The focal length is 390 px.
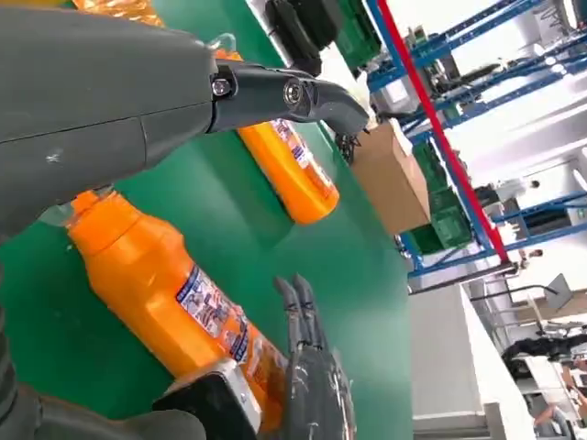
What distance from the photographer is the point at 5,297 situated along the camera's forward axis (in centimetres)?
25.2

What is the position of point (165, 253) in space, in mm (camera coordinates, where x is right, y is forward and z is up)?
(-97, 291, -25)

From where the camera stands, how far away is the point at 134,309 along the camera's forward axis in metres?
0.282

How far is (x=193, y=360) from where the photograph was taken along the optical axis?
11.64 inches

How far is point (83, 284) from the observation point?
302mm

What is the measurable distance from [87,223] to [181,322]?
0.327 ft

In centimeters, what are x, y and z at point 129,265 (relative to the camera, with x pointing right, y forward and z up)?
(-11.7, 27.4, -3.3)

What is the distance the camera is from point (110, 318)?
312 mm

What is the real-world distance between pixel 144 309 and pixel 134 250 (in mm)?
45

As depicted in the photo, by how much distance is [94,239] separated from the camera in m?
0.266

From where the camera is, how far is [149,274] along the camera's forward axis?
0.922ft

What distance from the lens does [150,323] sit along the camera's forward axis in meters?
0.285

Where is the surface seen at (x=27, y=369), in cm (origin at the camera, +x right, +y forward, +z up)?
(-17.8, 24.8, -10.0)

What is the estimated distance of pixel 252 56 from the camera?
72.4 centimetres
